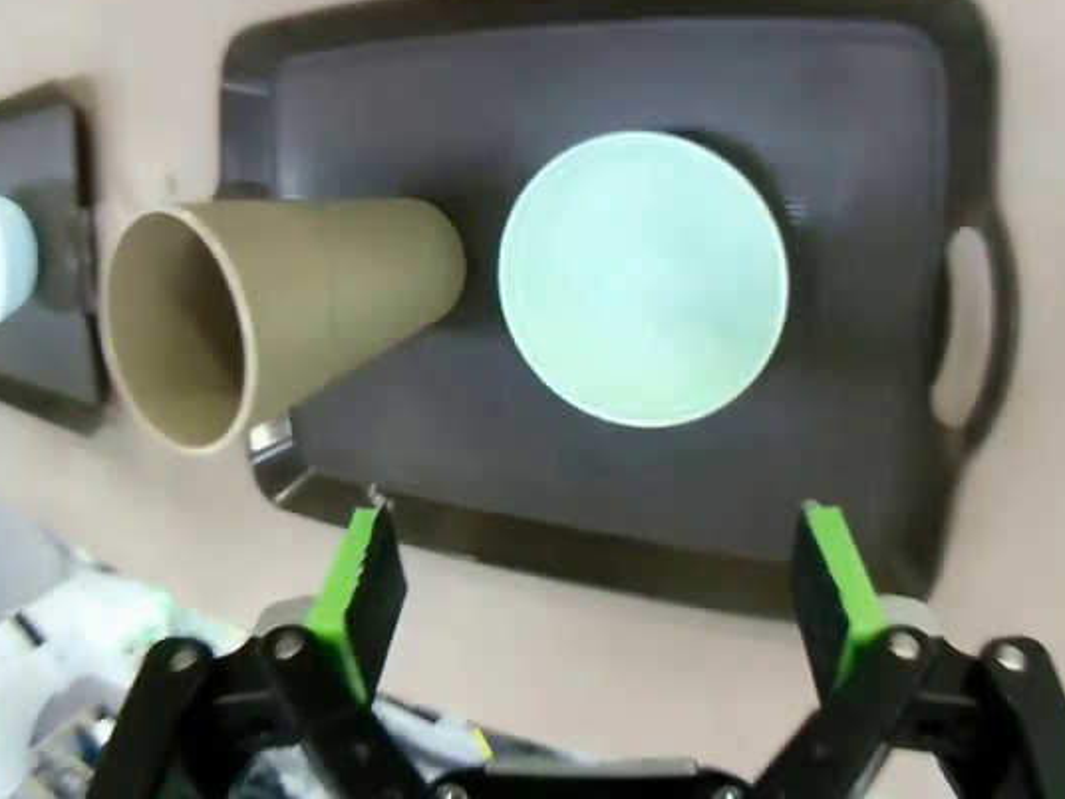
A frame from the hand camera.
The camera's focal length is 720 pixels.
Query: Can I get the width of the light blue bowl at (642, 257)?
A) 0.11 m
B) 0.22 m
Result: A
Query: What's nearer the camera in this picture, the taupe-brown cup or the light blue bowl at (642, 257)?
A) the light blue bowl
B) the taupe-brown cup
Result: B
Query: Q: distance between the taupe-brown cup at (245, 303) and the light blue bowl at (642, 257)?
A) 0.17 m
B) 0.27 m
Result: A
